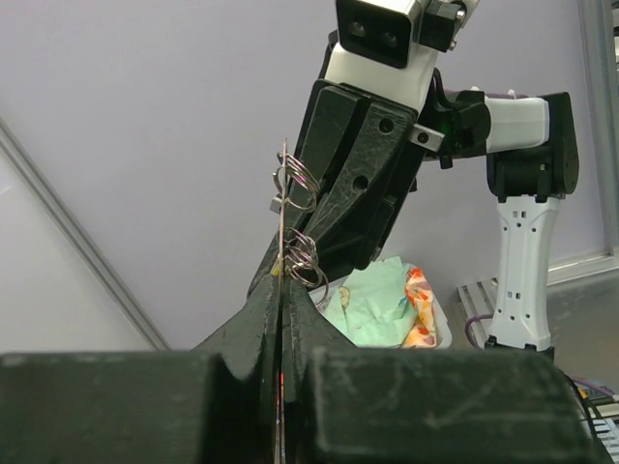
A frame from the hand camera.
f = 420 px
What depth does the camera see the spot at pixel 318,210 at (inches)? ~8.6 inches.
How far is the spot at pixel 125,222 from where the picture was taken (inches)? ~34.7 inches.
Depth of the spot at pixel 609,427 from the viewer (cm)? ~56.9 centimeters.
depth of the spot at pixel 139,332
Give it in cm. ~99.9 centimeters.
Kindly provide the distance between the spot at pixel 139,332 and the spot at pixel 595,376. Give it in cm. ~91.6 centimeters.
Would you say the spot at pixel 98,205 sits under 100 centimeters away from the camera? Yes.
